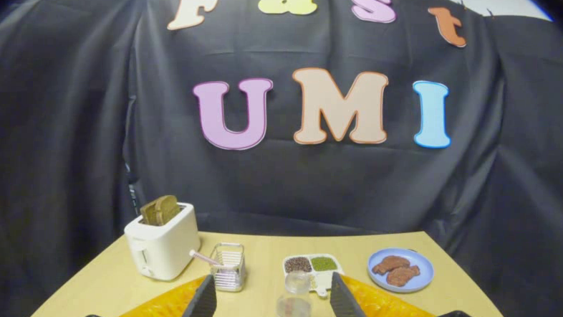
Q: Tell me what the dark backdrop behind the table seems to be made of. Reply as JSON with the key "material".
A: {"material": "fabric"}
Q: Between the white toaster at (162,244) and the spot at (159,311), how far is it?
A: around 43.7 centimeters
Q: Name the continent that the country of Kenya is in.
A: Africa
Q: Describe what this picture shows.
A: A table holds a white toaster with brown slices in it, a small wire basket, a dish of dark and green contents, and a blue plate of brown food, in front of a black backdrop with colourful letters.
Q: From where this photo was taken, how far away is the spot at (159,311)?
A: around 7.9 centimeters
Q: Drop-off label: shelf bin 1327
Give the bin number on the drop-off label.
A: The bin number is 1327.
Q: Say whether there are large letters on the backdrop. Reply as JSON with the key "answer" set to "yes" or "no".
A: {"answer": "yes"}
Q: what depth is the white toaster at (162,244) at
A: around 44.2 centimeters
Q: Report the depth value at the blue plate at (400,270).
A: around 48.8 centimeters
